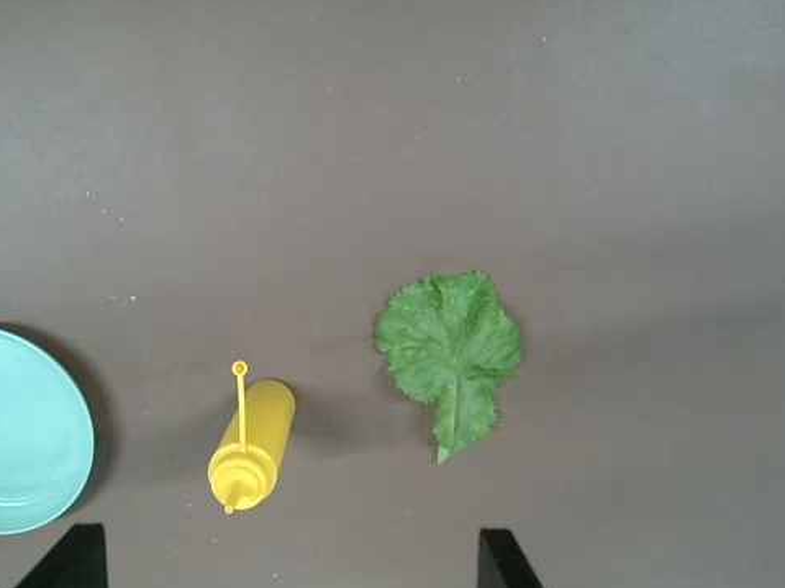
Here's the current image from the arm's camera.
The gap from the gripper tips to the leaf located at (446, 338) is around thirty-nine centimetres.
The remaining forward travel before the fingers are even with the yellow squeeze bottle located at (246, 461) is twelve centimetres.
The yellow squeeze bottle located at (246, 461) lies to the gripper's left.
